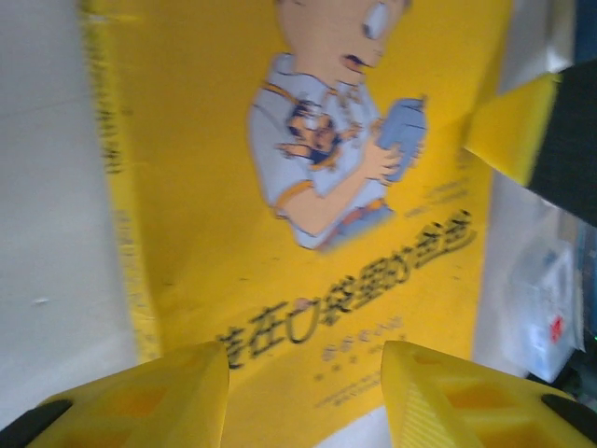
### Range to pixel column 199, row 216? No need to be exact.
9 cm.

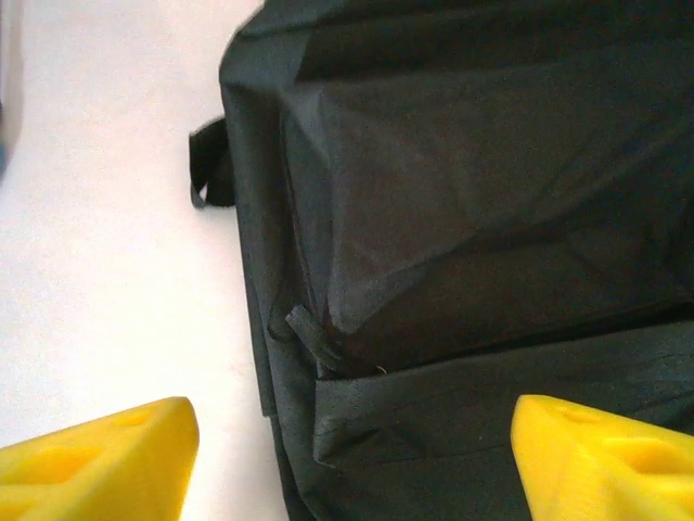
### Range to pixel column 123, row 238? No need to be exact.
25 cm.

